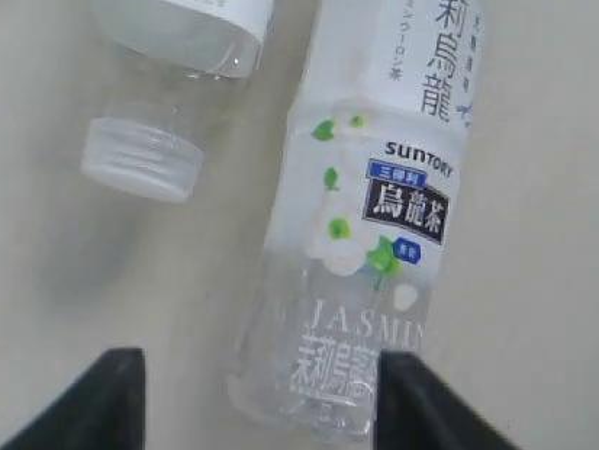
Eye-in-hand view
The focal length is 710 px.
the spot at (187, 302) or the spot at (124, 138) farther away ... the spot at (187, 302)
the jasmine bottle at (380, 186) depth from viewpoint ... 228 millimeters
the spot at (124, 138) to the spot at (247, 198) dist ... 67 millimeters
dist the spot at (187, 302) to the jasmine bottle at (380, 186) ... 96 millimeters
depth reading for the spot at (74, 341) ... 271 millimeters
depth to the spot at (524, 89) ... 305 millimeters
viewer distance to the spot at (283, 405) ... 218 millimeters
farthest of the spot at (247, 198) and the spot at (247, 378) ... the spot at (247, 198)
